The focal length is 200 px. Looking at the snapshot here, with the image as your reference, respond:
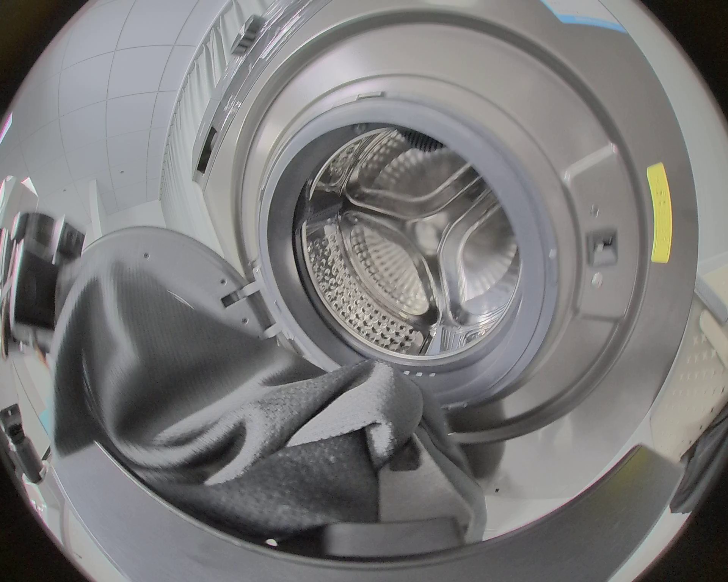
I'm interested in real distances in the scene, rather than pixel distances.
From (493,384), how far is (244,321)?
328 millimetres

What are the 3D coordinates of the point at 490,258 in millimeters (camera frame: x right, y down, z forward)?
(264, -67, 371)

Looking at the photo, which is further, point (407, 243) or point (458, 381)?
point (407, 243)

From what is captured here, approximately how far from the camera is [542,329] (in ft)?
0.355

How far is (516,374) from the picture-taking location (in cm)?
13.1

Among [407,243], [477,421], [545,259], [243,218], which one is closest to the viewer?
[545,259]

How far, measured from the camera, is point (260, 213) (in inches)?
8.65

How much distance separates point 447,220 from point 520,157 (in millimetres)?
302

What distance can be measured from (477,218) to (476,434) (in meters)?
0.361

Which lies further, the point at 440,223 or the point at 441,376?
the point at 440,223

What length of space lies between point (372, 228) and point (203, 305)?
391mm

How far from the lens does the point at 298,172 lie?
0.639 ft

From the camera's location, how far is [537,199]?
85 millimetres

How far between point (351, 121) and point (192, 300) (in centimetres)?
30.8

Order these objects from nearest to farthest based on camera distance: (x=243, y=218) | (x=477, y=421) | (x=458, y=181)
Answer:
(x=477, y=421), (x=243, y=218), (x=458, y=181)

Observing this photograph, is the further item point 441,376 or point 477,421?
point 441,376

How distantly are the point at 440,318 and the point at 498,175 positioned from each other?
42.0 cm

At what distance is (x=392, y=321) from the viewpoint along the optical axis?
52.8 cm

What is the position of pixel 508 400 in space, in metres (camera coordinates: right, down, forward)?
(0.134, 0.103, 0.144)

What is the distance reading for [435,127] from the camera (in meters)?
0.096

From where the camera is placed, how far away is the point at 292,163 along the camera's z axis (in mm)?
170

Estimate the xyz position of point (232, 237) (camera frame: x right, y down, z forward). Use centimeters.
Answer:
(-21.8, -8.7, 28.4)

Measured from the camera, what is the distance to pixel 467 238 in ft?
1.211
